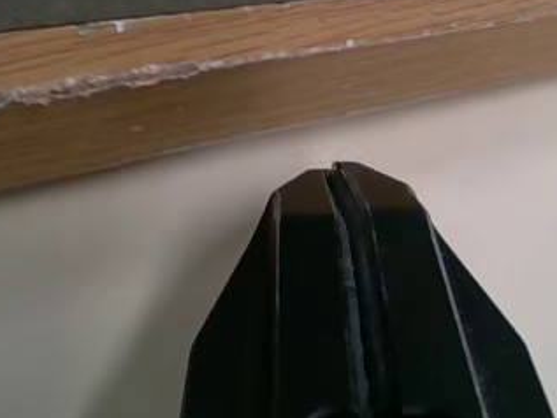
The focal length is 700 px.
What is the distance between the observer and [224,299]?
72 mm

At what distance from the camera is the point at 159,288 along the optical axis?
0.340ft

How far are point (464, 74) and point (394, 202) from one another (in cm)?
6.0

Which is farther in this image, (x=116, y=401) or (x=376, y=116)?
(x=376, y=116)

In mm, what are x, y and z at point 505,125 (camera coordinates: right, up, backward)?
(49, 18, -149)

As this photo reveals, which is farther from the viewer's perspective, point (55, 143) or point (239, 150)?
point (239, 150)

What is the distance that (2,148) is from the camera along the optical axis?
3.37 inches

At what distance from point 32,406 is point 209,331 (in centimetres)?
3.7

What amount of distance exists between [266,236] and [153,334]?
1.19 inches

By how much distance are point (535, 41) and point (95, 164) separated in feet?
0.293

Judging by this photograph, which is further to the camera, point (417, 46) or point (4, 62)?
point (417, 46)

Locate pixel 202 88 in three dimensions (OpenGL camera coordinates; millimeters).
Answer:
(-10, 17, -94)

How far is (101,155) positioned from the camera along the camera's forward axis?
92mm

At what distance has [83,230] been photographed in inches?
4.13

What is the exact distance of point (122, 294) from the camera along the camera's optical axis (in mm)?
102

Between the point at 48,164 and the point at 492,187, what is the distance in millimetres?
86

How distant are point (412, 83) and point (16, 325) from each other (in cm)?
7.5

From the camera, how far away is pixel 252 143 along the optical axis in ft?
0.401

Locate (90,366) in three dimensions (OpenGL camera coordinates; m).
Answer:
(-0.025, -0.021, -0.096)

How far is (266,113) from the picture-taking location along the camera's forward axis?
0.105m

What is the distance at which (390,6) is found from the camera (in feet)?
0.374
